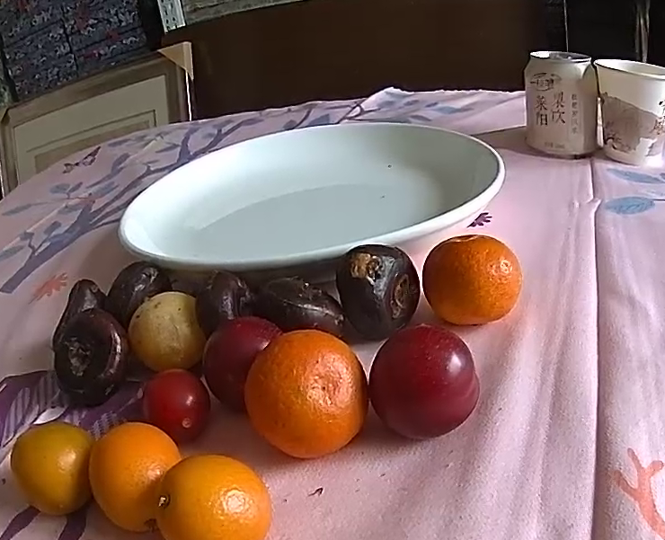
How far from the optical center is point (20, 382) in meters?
0.279

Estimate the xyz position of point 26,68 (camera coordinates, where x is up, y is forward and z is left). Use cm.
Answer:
(67.6, 144.6, 91.8)

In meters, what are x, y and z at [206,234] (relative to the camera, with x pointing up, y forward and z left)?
(0.027, 0.382, 0.087)

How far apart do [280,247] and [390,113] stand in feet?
1.098

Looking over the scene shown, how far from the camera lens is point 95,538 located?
177 millimetres

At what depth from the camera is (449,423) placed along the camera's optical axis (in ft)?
0.612

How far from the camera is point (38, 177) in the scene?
714 millimetres

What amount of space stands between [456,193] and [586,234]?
0.092 metres

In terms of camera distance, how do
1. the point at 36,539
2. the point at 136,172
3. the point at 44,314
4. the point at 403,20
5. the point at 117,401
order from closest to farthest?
the point at 36,539
the point at 117,401
the point at 44,314
the point at 136,172
the point at 403,20

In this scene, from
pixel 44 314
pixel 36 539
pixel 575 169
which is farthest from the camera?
pixel 575 169

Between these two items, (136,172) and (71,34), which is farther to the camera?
(71,34)

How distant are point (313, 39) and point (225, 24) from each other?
22.3cm

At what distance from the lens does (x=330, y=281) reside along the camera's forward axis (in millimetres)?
277

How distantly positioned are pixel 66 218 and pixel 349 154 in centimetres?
28.3

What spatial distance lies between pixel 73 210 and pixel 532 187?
43.2cm

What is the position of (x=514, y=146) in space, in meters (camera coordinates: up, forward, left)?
(0.118, 0.477, -0.161)

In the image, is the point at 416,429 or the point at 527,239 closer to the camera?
the point at 416,429

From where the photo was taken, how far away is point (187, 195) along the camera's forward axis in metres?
0.427

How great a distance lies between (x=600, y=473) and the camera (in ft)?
0.544

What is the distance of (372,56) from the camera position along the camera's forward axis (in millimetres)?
1205

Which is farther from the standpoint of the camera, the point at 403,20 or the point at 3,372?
the point at 403,20

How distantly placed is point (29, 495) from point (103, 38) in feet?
4.971

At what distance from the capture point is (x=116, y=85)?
51.19 inches
